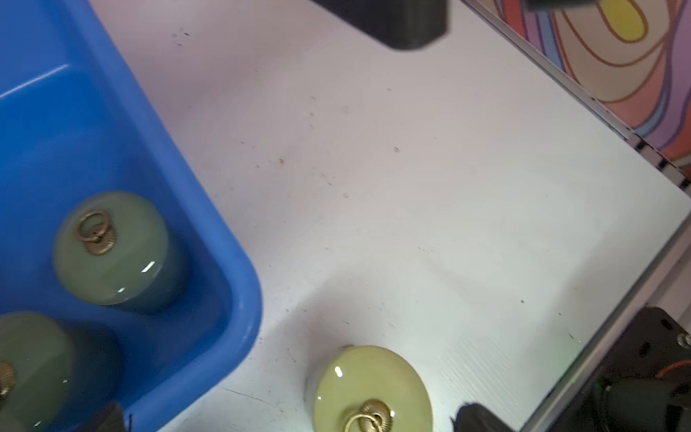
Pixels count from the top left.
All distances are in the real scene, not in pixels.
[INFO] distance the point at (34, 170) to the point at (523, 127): 52.2 centimeters.
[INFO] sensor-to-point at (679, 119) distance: 47.5 centimeters.
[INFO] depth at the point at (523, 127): 42.3 centimeters.
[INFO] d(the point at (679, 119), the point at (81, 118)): 67.6 centimeters.
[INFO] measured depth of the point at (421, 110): 40.7 centimeters.
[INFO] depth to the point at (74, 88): 34.3 centimeters.
